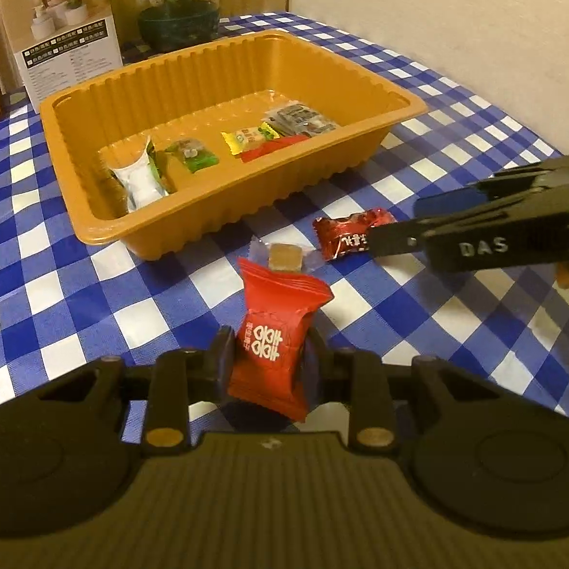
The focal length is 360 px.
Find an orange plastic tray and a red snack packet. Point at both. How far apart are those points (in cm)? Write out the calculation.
Orange plastic tray: pixel (200, 92), depth ~ 34.4 cm
Red snack packet: pixel (283, 302), depth ~ 14.7 cm
Offset in the image plane ~ 19.8 cm
Depth offset = 34.4 - 14.7 = 19.7 cm
Total distance = sqrt(offset in the image plane**2 + depth offset**2) = sqrt(19.8**2 + 19.7**2) = 27.9 cm
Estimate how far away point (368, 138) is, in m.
0.261
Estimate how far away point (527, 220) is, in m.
0.109
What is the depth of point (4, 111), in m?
0.369
